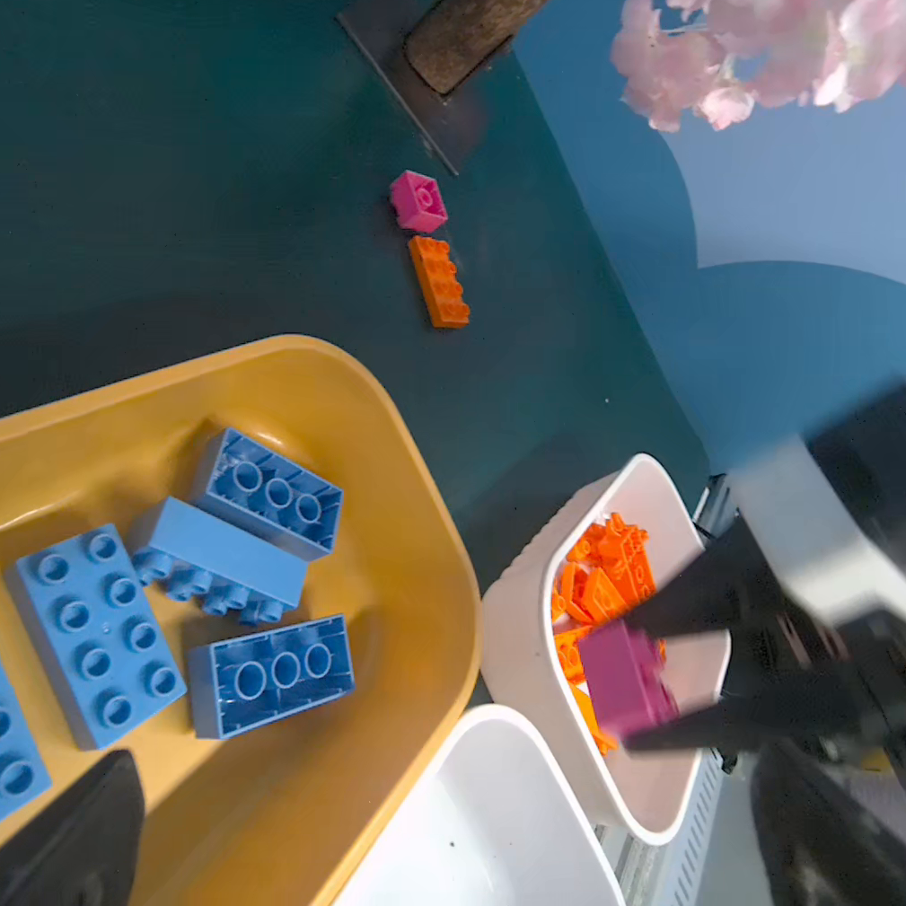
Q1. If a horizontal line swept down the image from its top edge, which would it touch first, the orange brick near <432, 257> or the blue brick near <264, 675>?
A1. the orange brick

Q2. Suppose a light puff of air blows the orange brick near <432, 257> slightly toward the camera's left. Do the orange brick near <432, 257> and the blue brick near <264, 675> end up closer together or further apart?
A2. closer together

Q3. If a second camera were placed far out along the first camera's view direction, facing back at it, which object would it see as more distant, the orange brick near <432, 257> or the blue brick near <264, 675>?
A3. the blue brick

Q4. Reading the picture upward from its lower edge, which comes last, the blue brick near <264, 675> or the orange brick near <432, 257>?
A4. the orange brick

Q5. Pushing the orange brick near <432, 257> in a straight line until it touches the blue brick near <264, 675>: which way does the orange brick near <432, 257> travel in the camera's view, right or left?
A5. left

